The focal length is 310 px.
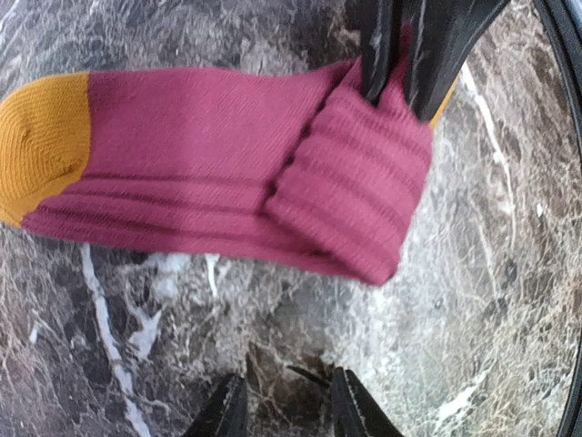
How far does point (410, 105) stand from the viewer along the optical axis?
79 millimetres

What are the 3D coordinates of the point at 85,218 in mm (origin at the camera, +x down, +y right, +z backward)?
(-1, -67, -92)

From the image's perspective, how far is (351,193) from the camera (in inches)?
3.05

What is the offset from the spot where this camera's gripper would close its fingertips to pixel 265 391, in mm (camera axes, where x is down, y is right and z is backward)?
(5, -9, -5)

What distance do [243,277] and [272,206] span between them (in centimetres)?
2.9

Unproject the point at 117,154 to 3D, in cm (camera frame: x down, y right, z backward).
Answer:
(-2.3, -5.8, -9.7)

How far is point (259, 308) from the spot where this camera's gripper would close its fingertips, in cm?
2.8

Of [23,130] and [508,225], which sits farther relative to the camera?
[508,225]

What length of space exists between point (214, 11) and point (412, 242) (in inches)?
4.86

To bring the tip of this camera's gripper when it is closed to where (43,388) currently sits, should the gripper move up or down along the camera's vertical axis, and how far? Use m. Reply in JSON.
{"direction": "down", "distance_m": 0.019}

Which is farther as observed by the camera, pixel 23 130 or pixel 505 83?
pixel 505 83

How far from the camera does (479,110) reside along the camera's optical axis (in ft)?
0.362

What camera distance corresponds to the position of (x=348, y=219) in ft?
0.248

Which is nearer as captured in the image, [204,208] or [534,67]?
[204,208]

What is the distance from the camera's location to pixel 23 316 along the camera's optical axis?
9.6 cm

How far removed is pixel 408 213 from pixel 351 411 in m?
0.055

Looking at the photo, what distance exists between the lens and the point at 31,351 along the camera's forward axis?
0.310ft

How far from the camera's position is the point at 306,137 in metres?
0.095

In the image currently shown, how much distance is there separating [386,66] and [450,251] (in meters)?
0.069

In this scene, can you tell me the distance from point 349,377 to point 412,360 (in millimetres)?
32

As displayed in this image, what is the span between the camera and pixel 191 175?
0.094 meters

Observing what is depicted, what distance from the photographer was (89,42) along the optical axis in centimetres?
10.9

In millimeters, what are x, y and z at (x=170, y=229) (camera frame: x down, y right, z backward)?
(3, -35, -94)

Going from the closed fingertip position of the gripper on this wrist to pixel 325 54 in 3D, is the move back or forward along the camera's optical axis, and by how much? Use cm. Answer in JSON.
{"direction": "forward", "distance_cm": 1.8}

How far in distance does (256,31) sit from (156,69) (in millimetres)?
43
